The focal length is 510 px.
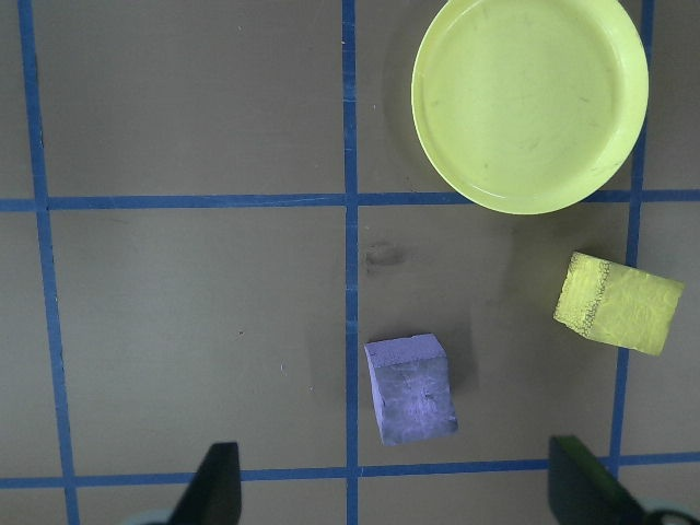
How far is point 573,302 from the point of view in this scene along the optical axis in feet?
1.32

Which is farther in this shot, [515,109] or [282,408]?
[282,408]

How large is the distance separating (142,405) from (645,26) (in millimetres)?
510

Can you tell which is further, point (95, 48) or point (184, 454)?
point (184, 454)

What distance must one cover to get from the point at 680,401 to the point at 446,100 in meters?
0.34

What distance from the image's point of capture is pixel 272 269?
41.1 centimetres

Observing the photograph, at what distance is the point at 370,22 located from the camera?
0.39 metres

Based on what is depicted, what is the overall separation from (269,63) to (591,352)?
358 millimetres

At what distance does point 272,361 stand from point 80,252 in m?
0.18

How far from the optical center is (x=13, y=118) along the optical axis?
0.38m

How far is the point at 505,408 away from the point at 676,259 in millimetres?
192

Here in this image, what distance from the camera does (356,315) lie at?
0.42 meters

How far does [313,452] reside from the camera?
0.44m

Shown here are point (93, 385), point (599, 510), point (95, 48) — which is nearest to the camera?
point (599, 510)

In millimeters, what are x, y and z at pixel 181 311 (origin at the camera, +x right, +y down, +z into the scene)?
(-141, 40, 412)

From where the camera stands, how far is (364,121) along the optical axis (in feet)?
1.30

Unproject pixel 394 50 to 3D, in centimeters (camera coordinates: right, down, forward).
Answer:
(3.1, -16.3, 38.9)

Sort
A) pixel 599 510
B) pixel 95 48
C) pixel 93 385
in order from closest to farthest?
pixel 599 510, pixel 95 48, pixel 93 385

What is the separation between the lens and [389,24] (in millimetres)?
386

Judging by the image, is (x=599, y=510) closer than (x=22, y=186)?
Yes

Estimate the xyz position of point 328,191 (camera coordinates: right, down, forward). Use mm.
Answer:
(-20, -56, 403)

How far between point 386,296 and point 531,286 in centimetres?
12.2

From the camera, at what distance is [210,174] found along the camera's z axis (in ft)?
1.30
